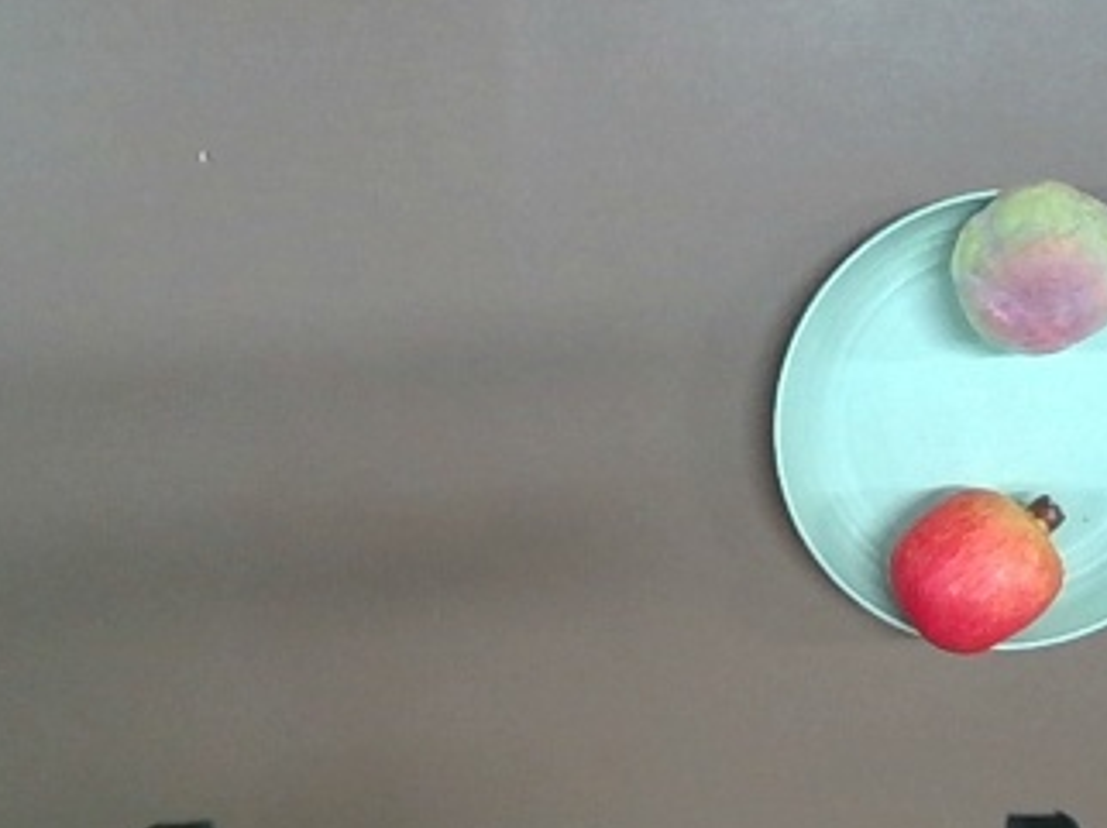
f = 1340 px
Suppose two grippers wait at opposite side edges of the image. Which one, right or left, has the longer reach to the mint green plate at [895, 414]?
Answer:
left
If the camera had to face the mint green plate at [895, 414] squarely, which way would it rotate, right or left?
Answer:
right
